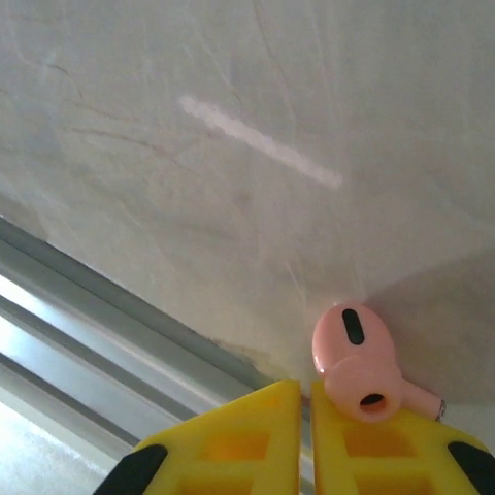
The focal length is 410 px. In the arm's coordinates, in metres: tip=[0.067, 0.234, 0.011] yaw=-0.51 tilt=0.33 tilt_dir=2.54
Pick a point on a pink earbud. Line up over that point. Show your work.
Pink earbud: at (355, 356)
Going straight down, the gripper lands at: (308, 393)
Error right in the picture ≈ 0.013 m
Error up in the picture ≈ 0.024 m
Picture right, in the arm's axes = (cos(yaw), sin(yaw)) = (cos(-0.51), sin(-0.51)) = (0.873, -0.488)
Picture up, in the arm's axes = (-sin(yaw), cos(yaw)) = (0.488, 0.873)
Move = error right * picture right + error up * picture up = 0.013 * (0.873, -0.488) + 0.024 * (0.488, 0.873) = (0.023, 0.015) m
Goal = tip + move = (0.067, 0.234) + (0.023, 0.015) = (0.090, 0.249) m
Length of the move = sqrt(0.023^2 + 0.015^2) = 0.027 m
Lined up already (within 0.02 m)? 0.027 >= 0.02, so no
